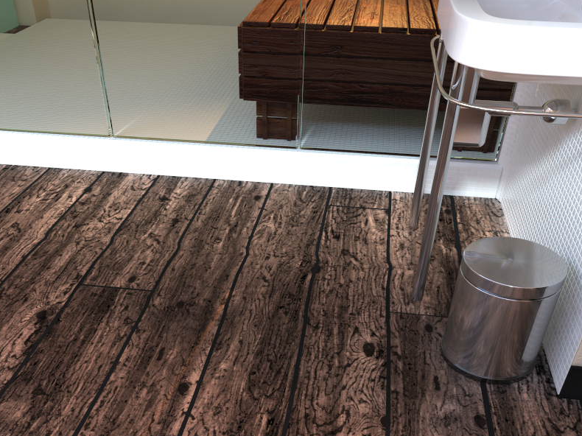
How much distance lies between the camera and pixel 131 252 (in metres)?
1.95

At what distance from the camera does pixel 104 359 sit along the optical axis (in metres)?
1.53

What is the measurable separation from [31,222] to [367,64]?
1.20 m

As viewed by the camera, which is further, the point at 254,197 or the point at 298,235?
the point at 254,197

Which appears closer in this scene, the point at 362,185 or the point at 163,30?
the point at 163,30

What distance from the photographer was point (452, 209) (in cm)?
224

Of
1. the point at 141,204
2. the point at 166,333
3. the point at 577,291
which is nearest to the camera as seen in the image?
the point at 577,291

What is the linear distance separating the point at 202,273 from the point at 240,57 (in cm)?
77

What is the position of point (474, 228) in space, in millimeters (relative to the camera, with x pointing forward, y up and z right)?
(2120, -36, 592)

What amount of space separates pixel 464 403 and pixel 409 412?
0.43ft

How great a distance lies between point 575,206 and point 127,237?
1.27 meters

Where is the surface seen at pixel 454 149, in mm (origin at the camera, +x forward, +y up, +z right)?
(2267, 231, 560)

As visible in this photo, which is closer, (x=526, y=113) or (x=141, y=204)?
(x=526, y=113)

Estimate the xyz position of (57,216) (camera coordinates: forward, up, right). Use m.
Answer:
(2.14, 0.01, -0.77)

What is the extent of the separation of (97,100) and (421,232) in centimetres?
122

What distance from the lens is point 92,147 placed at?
7.91 feet

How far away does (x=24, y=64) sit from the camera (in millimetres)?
2300

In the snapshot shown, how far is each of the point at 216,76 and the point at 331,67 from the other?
0.39 meters

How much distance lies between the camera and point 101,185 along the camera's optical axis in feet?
7.72

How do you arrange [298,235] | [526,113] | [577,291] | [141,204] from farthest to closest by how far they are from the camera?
[141,204], [298,235], [577,291], [526,113]

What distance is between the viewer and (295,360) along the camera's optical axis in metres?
1.54

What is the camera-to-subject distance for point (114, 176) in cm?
242

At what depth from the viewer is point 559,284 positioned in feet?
4.42
